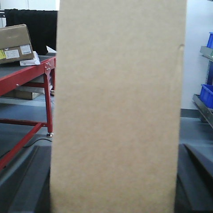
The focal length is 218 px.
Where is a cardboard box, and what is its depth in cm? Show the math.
Position in the image: (117, 107)
Opposite edges: (55, 103), (180, 109)
Span in the image = √((180 - 55)² + (109 - 103)²) = 125 px
Real span ≈ 4.5 cm
Distance = focal length · real span / span in the image = 218 · 4.5 / 125 = 7.8 cm
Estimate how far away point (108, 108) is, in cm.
7.8
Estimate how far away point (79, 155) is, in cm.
7.8
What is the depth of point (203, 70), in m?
2.47
